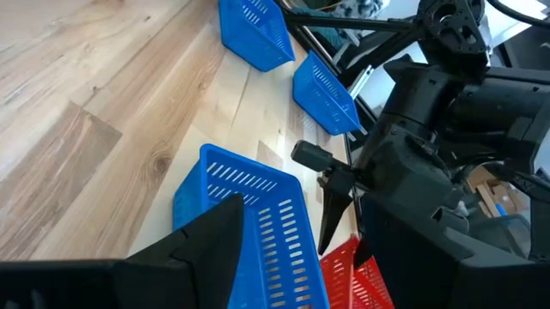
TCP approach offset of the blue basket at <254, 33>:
34.2 cm.
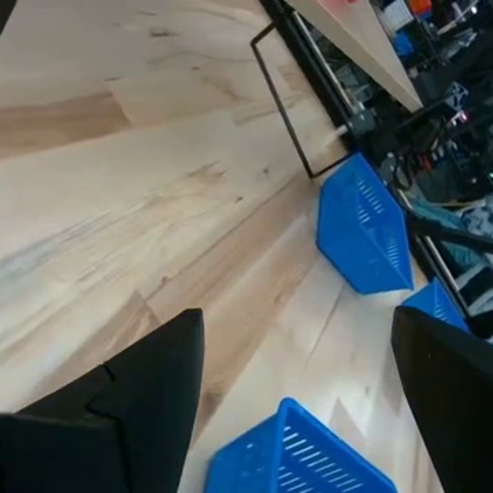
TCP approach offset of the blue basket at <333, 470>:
10.4 cm.
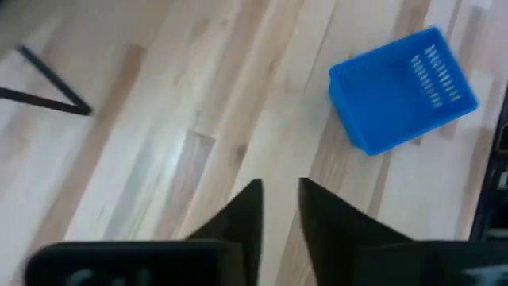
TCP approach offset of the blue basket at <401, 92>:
27.7 cm.
